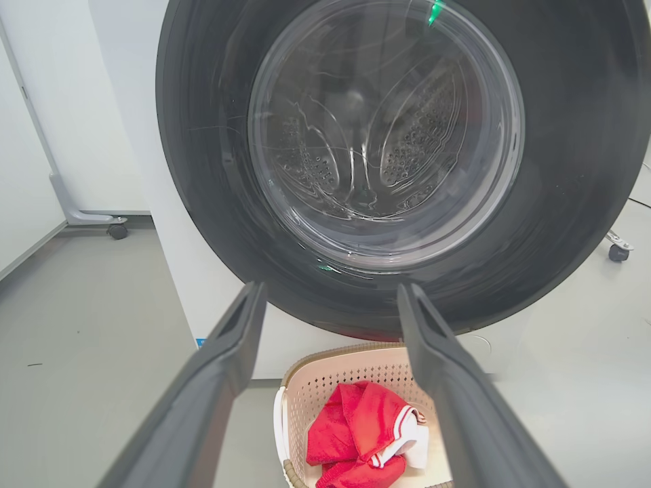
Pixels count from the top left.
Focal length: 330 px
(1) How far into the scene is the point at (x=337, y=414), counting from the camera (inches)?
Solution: about 18.7 in
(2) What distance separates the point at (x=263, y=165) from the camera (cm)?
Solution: about 41.3 cm
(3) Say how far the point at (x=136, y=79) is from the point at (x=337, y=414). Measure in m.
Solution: about 0.489 m
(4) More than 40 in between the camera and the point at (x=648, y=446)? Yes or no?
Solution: no
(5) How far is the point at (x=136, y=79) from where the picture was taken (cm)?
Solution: about 35.2 cm
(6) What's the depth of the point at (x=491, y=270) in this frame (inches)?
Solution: about 15.0 in
